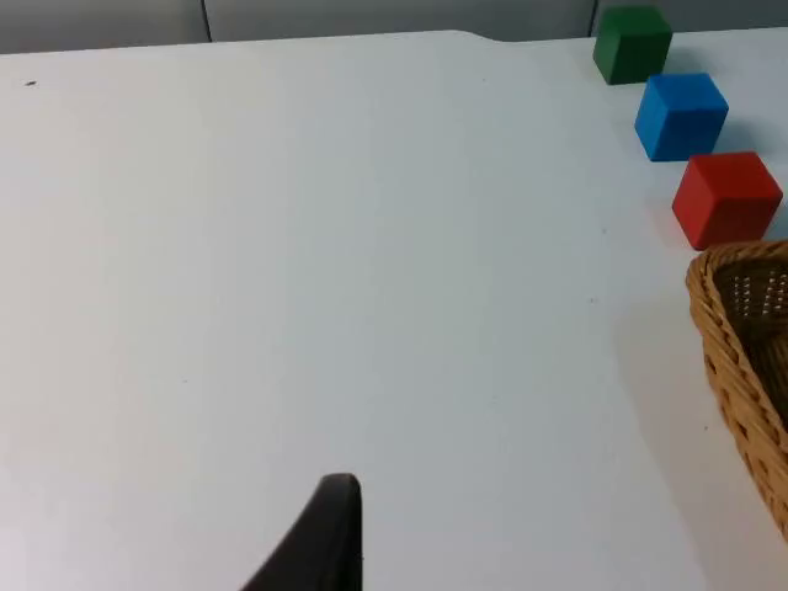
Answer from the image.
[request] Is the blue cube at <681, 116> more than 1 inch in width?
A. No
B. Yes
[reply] B. Yes
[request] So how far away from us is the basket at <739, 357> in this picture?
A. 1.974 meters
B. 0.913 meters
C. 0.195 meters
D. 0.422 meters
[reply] D. 0.422 meters
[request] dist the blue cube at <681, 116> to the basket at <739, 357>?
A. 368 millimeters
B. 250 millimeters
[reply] B. 250 millimeters
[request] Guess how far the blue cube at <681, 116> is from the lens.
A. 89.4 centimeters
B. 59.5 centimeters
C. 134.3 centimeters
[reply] B. 59.5 centimeters
